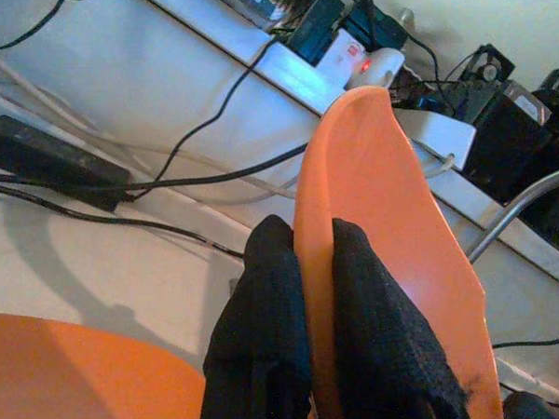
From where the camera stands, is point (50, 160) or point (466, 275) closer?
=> point (466, 275)
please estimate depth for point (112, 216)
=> around 39.2 cm
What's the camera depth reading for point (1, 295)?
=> around 23.5 cm
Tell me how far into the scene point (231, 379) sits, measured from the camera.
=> around 6.0 cm
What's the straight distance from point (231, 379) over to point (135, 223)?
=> around 36.8 cm
